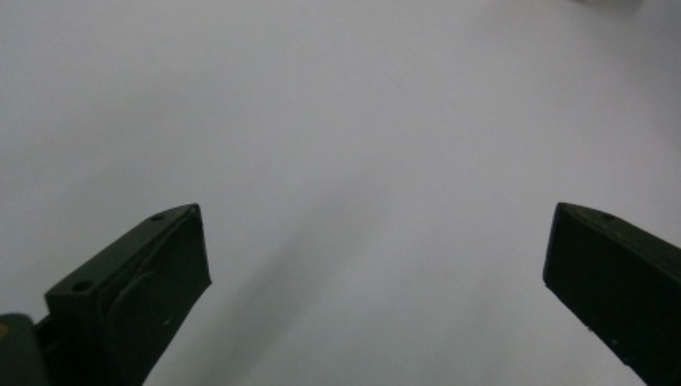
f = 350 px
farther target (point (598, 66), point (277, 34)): Point (598, 66).
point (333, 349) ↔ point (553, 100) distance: 0.22 metres.
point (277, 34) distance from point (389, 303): 0.16 metres.
